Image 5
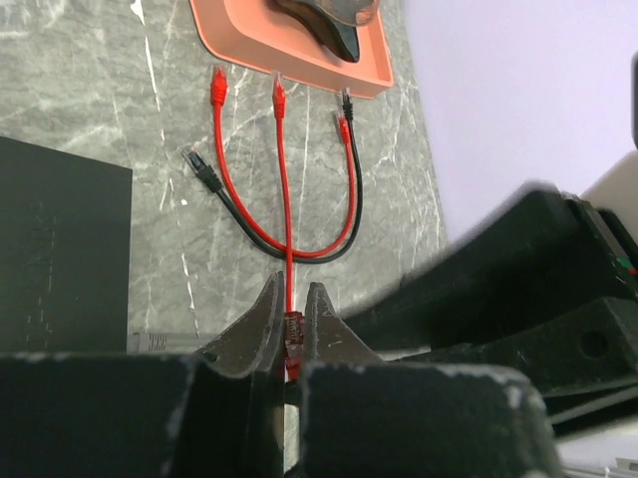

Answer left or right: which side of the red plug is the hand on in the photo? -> right
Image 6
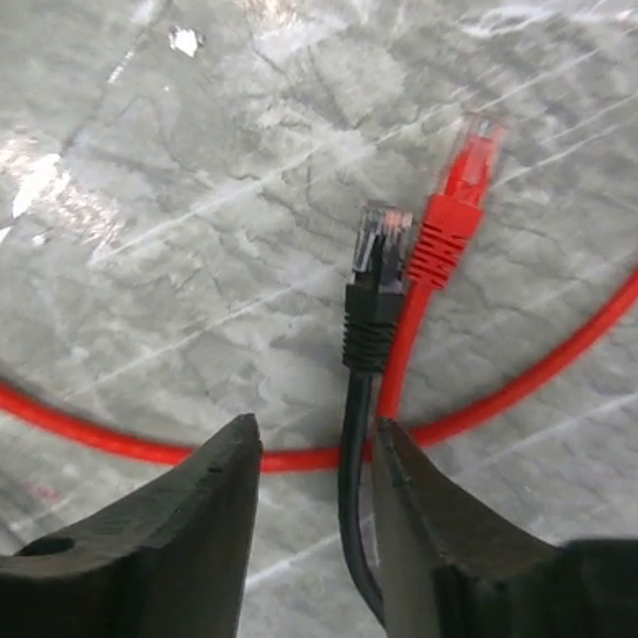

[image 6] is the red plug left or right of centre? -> right
